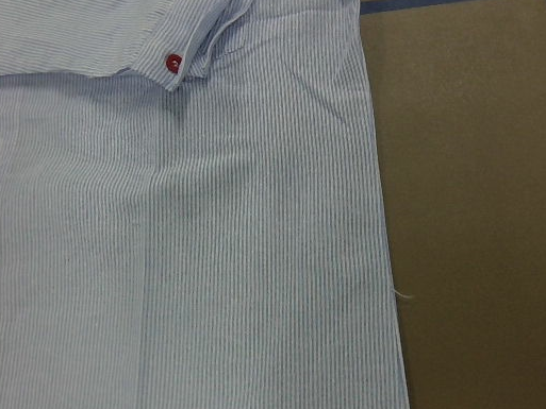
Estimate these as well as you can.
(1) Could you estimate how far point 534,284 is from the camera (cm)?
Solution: 27.1 centimetres
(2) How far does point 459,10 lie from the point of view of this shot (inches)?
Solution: 12.8 inches
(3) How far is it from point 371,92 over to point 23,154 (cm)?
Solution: 24.3 centimetres
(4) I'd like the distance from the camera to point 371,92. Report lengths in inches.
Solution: 12.7 inches
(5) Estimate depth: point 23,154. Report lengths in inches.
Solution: 13.8 inches
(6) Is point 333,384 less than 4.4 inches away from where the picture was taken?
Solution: no
